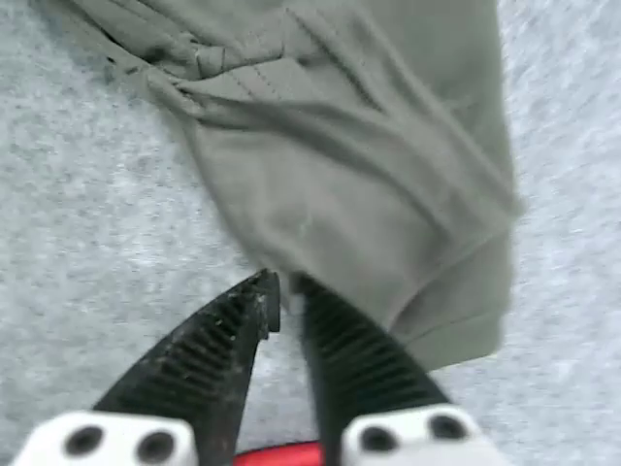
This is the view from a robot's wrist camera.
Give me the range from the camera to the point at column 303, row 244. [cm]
18.2
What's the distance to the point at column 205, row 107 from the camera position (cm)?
16.6
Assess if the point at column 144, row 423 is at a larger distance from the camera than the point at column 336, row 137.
no
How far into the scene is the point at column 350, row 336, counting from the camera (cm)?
10.5
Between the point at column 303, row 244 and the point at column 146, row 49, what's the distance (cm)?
9.4
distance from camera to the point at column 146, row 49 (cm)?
16.1
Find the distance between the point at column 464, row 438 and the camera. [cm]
7.4
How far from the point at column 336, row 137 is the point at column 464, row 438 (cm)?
12.3
